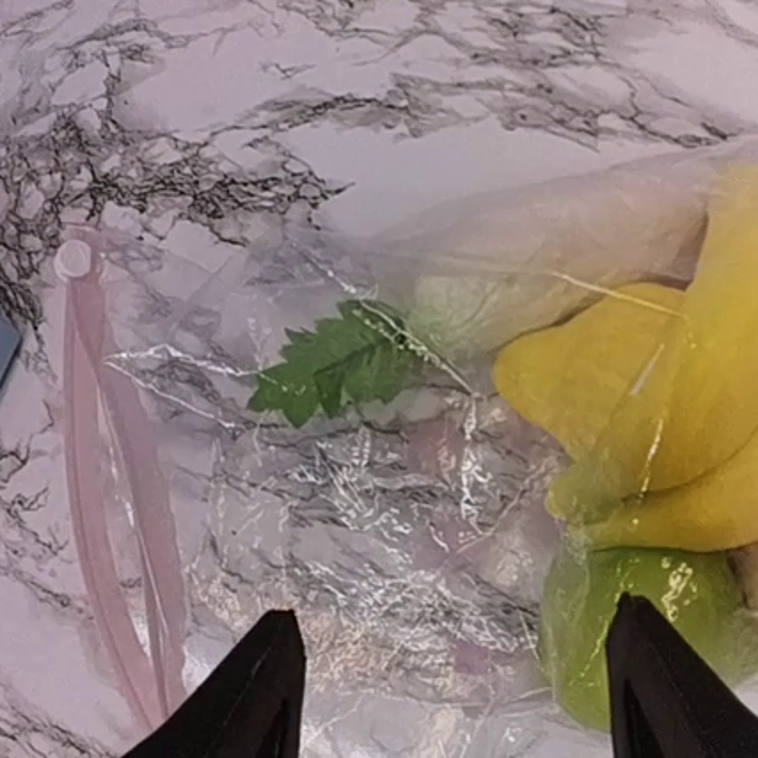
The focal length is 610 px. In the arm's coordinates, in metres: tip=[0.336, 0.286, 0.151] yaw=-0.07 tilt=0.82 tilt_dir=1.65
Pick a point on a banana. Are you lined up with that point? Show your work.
Banana: at (726, 357)
Where the gripper would land if lowered vertically: (504, 581)
Offset right in the picture ≈ 0.063 m
Offset up in the picture ≈ 0.057 m
Picture right, in the arm's axes = (cos(yaw), sin(yaw)) = (cos(-0.07), sin(-0.07)) = (0.998, -0.070)
Picture up, in the arm's axes = (-sin(yaw), cos(yaw)) = (0.070, 0.998)
Move = offset right * picture right + offset up * picture up = 0.063 * (0.998, -0.070) + 0.057 * (0.070, 0.998) = (0.067, 0.052) m
New position = tip + move = (0.336, 0.286) + (0.067, 0.052) = (0.403, 0.338) m
Length of the move = sqrt(0.067^2 + 0.052^2) = 0.085 m
Lined up (within 0.02 m)? 0.085 >= 0.02, so no
